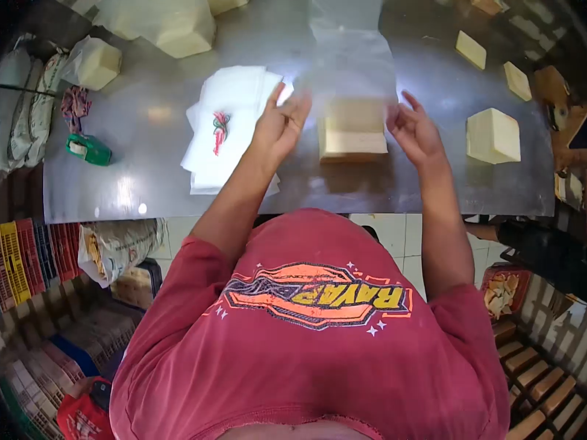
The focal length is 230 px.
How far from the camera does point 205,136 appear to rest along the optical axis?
1.590ft

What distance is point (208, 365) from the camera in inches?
5.40

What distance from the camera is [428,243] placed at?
321 millimetres

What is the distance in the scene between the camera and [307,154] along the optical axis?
0.47m

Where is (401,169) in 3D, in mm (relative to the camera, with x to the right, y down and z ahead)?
(256, -123, 485)

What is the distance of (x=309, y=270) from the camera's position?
0.827 ft

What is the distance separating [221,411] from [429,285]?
347 millimetres

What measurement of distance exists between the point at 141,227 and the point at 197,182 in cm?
90.9

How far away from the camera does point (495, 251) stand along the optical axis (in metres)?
1.17

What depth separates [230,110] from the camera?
475 mm

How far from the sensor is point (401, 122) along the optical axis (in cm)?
34.7

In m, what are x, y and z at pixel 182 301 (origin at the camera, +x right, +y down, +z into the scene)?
(-0.124, 0.089, 0.217)

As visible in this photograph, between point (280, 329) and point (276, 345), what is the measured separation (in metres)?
0.02

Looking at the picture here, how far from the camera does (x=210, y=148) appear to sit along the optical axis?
487 mm

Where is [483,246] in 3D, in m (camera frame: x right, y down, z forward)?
(1.401, 0.183, 1.216)

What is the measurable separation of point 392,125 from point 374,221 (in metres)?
0.98
